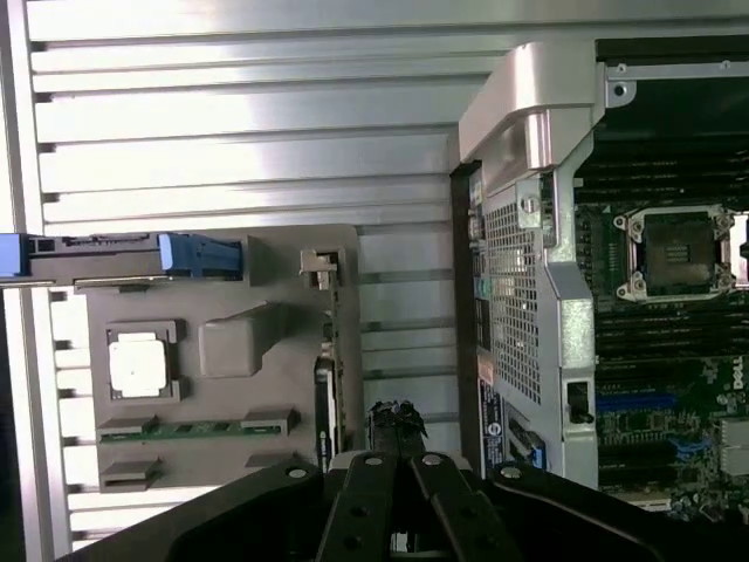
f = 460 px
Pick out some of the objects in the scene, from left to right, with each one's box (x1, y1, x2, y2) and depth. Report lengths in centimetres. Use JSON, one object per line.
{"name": "green RAM module", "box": [99, 420, 282, 443], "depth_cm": 35.3}
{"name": "green motherboard", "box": [576, 138, 749, 523], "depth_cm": 36.2}

